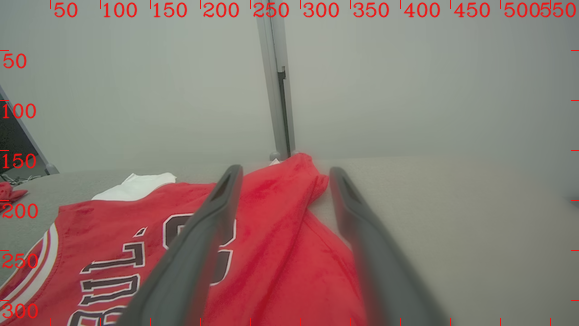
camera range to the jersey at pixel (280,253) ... 8 inches
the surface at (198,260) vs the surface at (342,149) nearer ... The surface at (198,260)
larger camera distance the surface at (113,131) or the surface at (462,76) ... The surface at (113,131)
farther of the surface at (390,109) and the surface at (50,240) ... The surface at (390,109)
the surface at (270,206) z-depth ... 11 inches
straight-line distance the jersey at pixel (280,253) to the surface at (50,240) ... 11 inches
